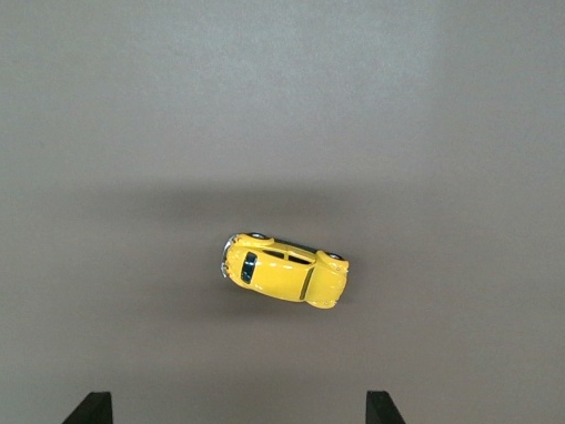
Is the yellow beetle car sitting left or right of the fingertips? Right.
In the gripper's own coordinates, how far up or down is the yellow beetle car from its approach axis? Up 0.019 metres.
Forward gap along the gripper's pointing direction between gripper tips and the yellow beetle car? 0.186 metres.
